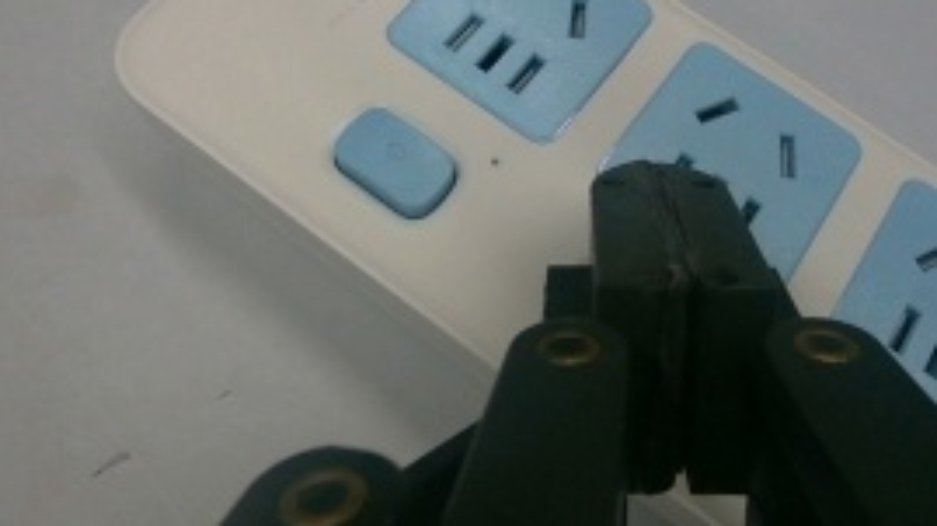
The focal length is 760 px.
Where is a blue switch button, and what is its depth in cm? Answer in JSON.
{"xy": [391, 158], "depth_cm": 11.4}
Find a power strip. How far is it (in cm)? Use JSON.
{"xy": [409, 57], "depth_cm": 12.3}
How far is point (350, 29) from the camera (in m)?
0.124
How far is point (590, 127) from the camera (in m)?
0.122
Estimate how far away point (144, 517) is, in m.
0.119
